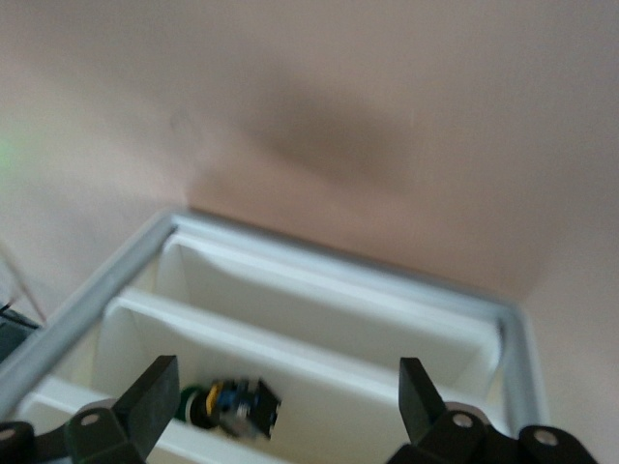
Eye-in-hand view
Question: From the jaws, how far left or right is the drawers at pixel x=319, y=290? (Unit: metres)
Answer: right by 0.016 m

Question: Given the gripper's current pointing direction, how far ahead of the fingertips is the drawers at pixel x=319, y=290? (Unit: metres)
Answer: roughly 0.126 m

Question: How far is the drawers at pixel x=319, y=290 displaced vertically from the end effector's aim, in the end effector frame? (Unit: metres)
Answer: up by 0.009 m

